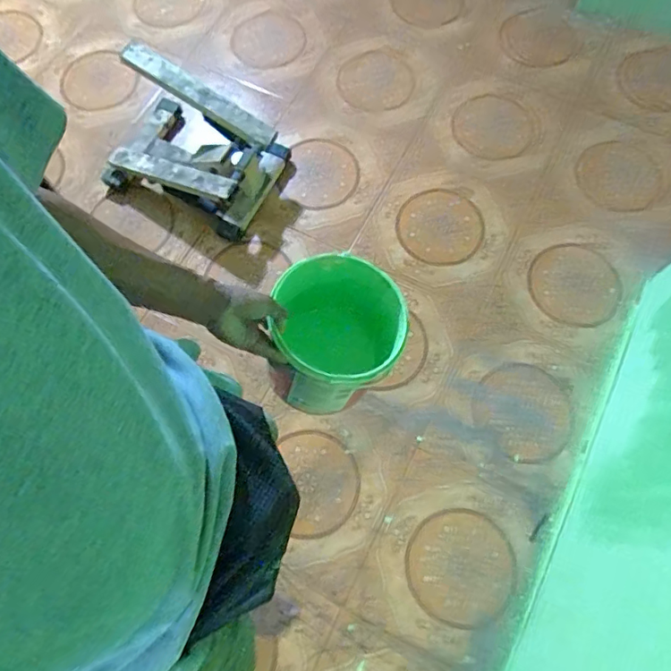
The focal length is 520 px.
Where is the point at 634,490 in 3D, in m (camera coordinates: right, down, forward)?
(0.588, 0.305, 1.022)

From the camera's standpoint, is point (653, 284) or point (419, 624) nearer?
point (419, 624)

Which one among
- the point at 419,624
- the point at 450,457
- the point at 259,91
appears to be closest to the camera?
the point at 419,624

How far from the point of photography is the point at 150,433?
33.1 cm

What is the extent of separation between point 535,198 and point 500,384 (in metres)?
0.568

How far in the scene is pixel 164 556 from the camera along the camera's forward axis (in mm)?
336

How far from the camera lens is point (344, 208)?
154.6cm

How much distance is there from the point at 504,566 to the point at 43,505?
45.52 inches

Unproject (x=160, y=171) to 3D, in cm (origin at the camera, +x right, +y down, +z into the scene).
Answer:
(-49.5, -46.5, 147.3)

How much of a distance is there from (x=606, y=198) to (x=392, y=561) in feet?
3.857

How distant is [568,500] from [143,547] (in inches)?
46.17

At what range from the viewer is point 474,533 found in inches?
47.93

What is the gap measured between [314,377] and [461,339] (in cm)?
82.3

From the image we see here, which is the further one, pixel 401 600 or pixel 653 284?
pixel 653 284

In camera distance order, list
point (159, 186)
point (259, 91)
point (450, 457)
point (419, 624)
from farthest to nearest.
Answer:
point (259, 91) → point (159, 186) → point (450, 457) → point (419, 624)

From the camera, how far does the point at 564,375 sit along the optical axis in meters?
1.342

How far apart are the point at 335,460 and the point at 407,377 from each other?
0.282 meters

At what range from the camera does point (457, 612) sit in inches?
45.52

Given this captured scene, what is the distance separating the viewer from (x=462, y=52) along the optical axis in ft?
5.710

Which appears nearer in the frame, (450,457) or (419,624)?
(419,624)

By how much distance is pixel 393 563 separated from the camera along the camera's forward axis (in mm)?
1195

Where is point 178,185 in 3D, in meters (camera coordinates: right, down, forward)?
(-0.432, -0.412, 1.431)

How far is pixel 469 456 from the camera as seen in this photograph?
4.179 ft
